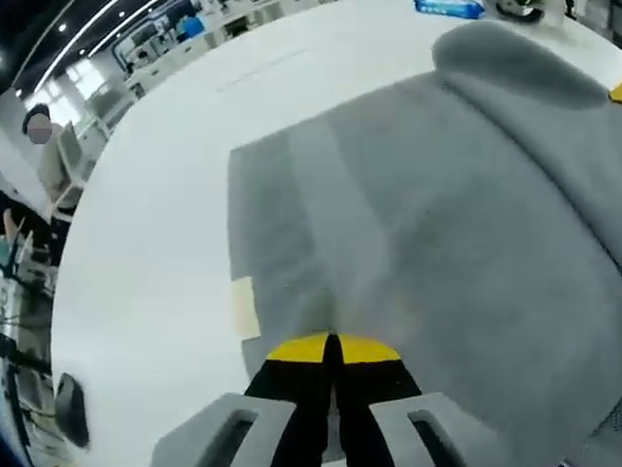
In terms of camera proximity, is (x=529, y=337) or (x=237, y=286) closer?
(x=529, y=337)

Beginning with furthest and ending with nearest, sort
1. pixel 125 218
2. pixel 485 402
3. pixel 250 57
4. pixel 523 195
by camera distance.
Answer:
pixel 250 57
pixel 125 218
pixel 523 195
pixel 485 402

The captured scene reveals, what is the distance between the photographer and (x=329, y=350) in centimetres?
10.0

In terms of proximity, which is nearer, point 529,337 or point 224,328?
point 529,337

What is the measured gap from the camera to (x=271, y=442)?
43 millimetres

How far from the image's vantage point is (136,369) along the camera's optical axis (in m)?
0.156

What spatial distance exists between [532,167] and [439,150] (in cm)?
8.1

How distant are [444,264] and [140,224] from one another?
306 mm

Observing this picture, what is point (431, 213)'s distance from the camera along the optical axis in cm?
13.9

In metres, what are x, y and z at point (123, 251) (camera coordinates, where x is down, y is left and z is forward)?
(0.021, 0.226, 0.239)

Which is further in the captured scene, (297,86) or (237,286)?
(297,86)

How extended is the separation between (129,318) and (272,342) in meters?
0.161

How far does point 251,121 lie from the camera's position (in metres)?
0.271

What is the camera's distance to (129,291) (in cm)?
20.2

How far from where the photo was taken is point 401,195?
15.5cm

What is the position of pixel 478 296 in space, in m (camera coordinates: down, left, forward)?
(0.033, -0.086, 0.107)

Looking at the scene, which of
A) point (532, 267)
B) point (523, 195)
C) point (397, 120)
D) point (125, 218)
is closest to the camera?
point (532, 267)

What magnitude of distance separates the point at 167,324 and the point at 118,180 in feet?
1.166

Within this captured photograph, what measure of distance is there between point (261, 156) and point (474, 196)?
0.599 feet

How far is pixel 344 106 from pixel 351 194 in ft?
0.377

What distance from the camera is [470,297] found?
0.108 metres

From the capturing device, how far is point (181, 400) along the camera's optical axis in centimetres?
13.2

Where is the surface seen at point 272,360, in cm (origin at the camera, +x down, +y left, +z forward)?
(4.8, 1.5, 8.6)
